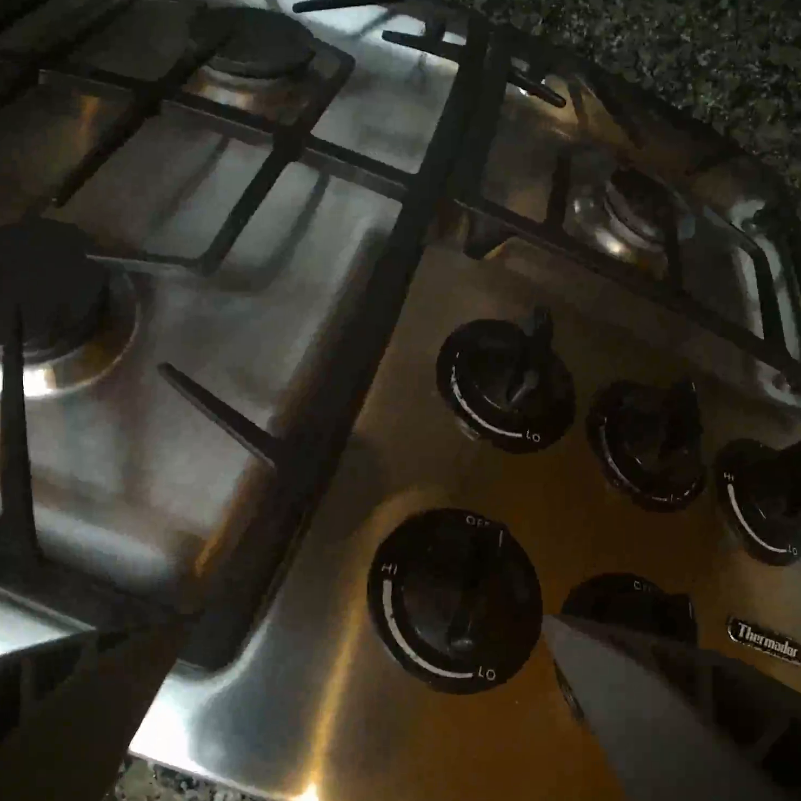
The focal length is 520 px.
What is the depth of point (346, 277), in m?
0.261
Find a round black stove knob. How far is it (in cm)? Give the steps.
Position in the image: (453, 582)
Opposite edges: (396, 529), (516, 672)
Size in pixels = √((516 − 396)² + (672 − 529)²) = 187 px
Real size ≈ 6.8 cm
Depth = focal length × real size / size in pixels = 520 × 6.8 / 187 = 18.9 cm
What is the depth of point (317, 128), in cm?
29.8
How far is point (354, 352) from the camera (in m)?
0.201
